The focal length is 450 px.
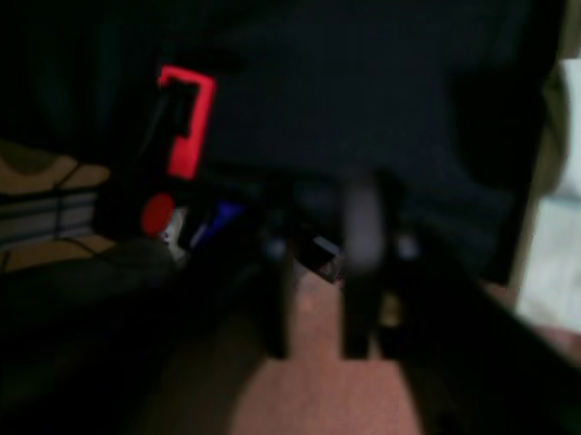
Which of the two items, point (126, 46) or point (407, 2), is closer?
point (407, 2)

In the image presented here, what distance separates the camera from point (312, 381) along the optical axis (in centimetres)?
108.7

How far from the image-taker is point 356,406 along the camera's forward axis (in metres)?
1.05

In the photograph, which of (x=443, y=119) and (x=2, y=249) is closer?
(x=443, y=119)

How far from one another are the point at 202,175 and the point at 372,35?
115 mm

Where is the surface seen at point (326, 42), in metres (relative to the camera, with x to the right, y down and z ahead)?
(0.017, -0.082, 0.209)

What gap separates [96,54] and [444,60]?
0.20 m

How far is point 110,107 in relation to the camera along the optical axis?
0.880 feet

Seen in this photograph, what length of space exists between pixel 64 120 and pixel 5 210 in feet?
1.09

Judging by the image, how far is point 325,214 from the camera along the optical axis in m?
0.22

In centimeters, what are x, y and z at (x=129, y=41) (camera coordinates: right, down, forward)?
(-8.8, -9.7, 25.6)

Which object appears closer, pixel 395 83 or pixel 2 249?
pixel 395 83

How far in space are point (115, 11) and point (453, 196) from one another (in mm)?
208

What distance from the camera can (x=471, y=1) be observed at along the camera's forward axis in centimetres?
18.0

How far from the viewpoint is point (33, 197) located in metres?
0.59

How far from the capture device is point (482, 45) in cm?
18.1

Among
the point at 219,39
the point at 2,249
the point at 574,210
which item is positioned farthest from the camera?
the point at 2,249

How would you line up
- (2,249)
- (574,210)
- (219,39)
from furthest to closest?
(2,249) → (219,39) → (574,210)

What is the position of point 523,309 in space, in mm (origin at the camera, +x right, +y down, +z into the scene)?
(98, 39, 181)

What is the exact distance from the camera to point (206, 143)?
24.5cm

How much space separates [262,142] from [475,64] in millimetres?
107

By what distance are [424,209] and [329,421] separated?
40.07 inches

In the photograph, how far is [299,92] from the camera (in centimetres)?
21.9
